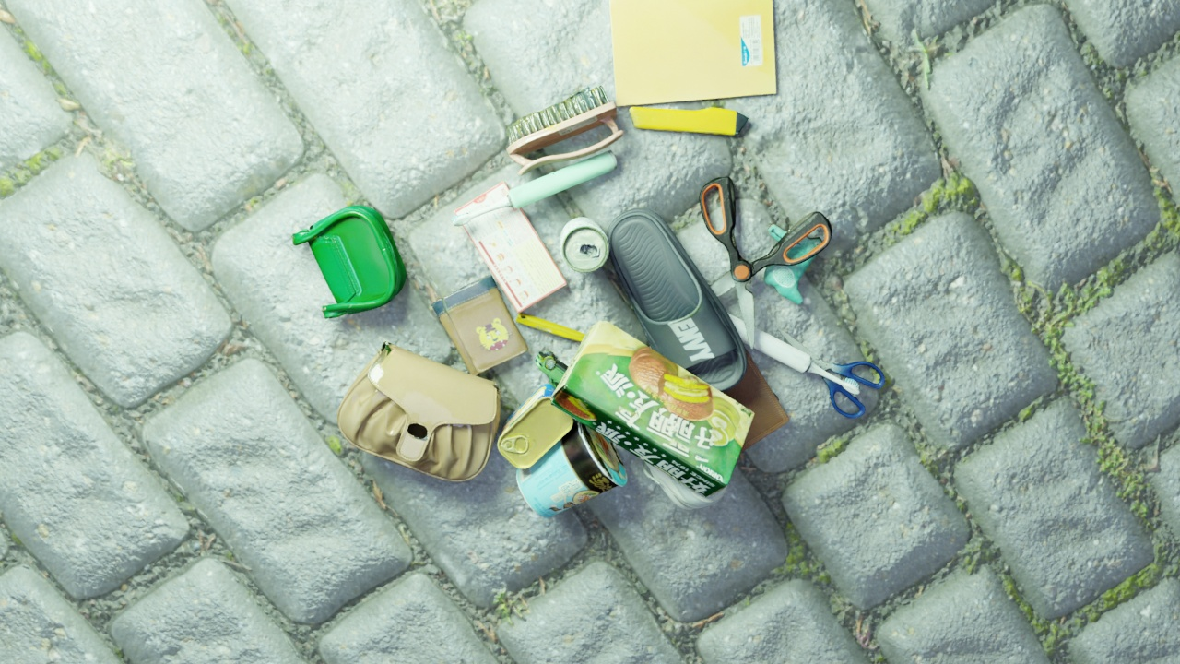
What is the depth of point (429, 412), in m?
1.053
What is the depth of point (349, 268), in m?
1.042
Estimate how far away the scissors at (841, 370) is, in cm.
116.1
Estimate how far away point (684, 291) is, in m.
1.036
